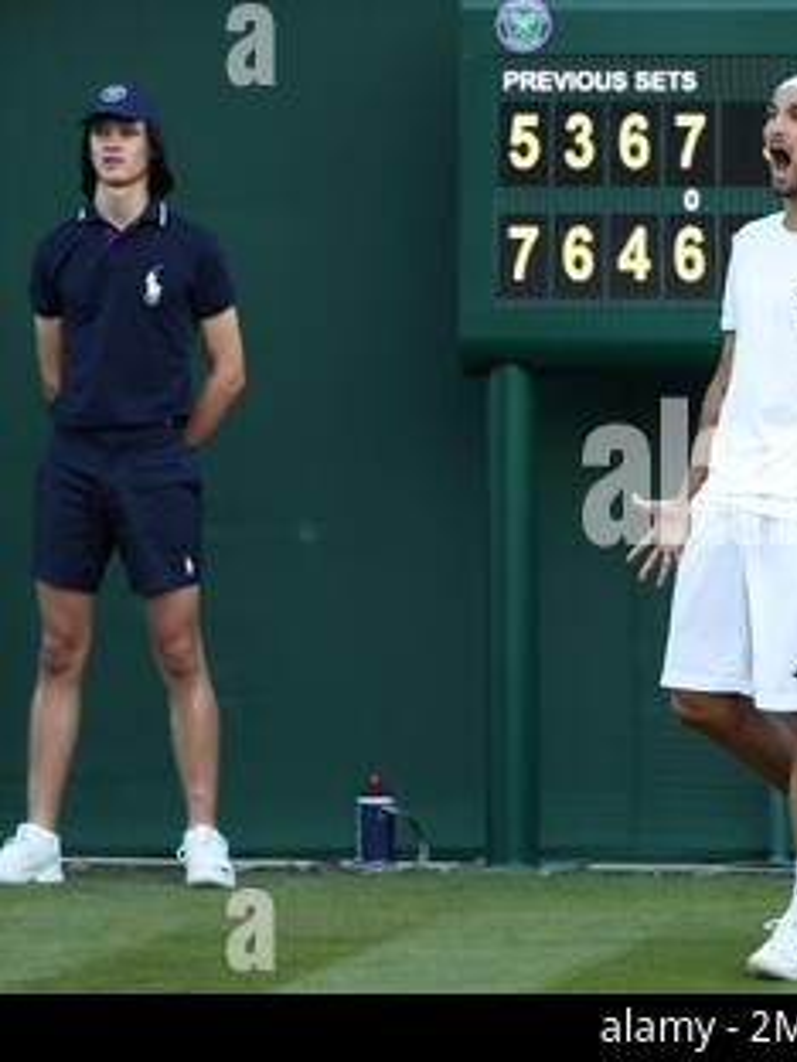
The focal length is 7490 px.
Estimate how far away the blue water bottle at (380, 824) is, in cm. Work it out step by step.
Opposite edges: (377, 771), (376, 866)
Real size ≈ 25.4 cm
Apparent size = √((377 - 376)² + (866 - 771)²) = 95 px
Distance from the camera = focal length × real size / apparent size = 7490 × 25.4 / 95 = 2002.6 cm
